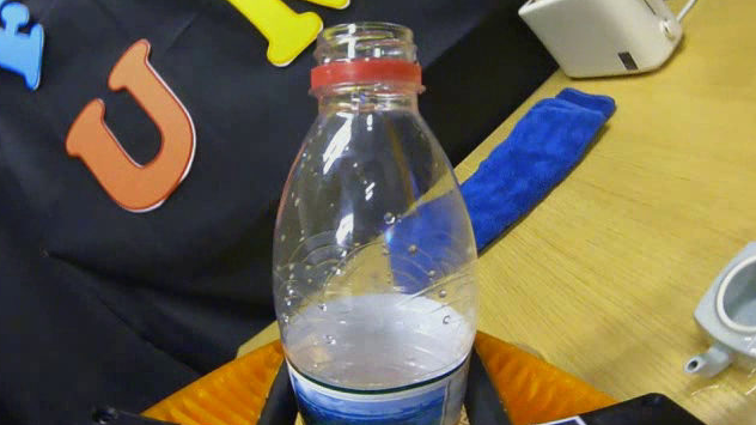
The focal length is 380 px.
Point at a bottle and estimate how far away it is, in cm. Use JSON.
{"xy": [376, 271], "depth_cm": 8.8}
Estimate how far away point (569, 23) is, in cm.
42.5
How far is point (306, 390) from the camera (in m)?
0.090
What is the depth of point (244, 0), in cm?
51.9
